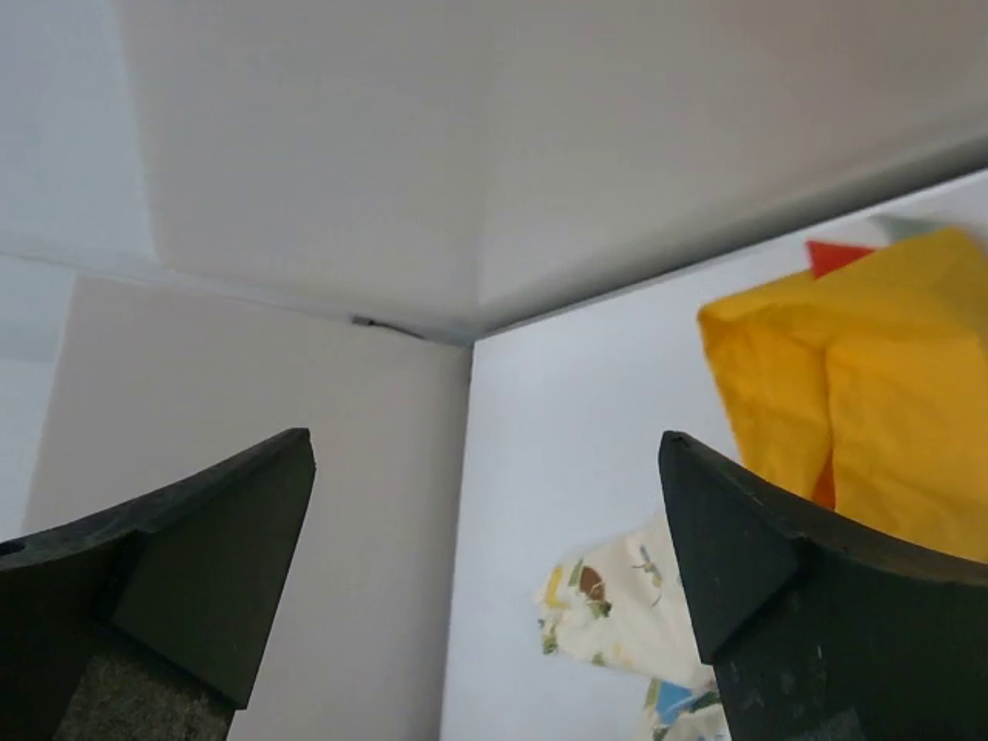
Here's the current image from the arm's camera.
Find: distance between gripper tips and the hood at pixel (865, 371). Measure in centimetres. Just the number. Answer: 37.0
